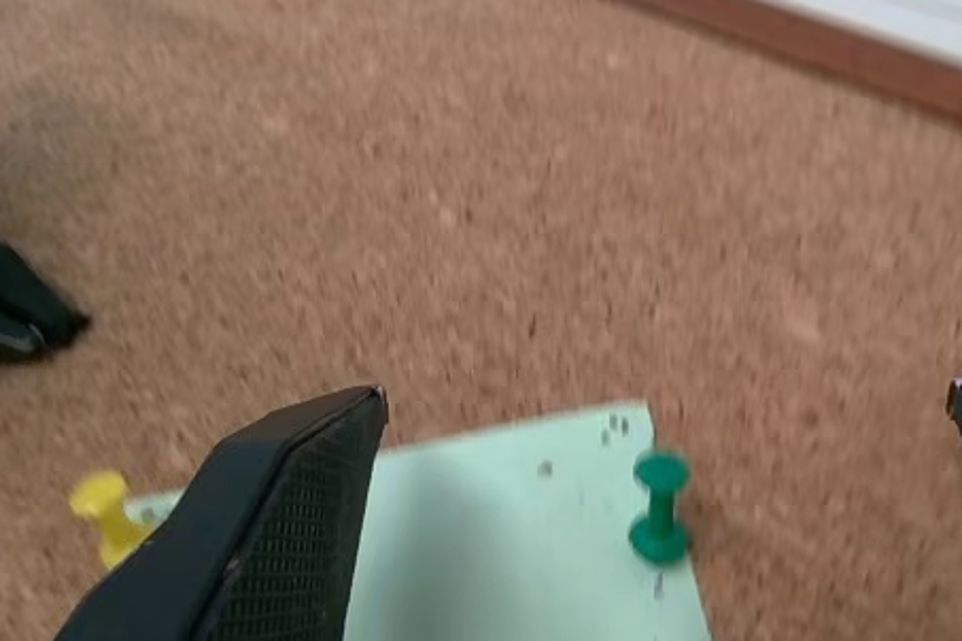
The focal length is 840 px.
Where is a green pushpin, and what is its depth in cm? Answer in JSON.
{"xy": [661, 508], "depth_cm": 10.3}
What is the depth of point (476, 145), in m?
0.167
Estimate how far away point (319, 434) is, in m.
0.082
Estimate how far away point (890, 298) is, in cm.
13.3
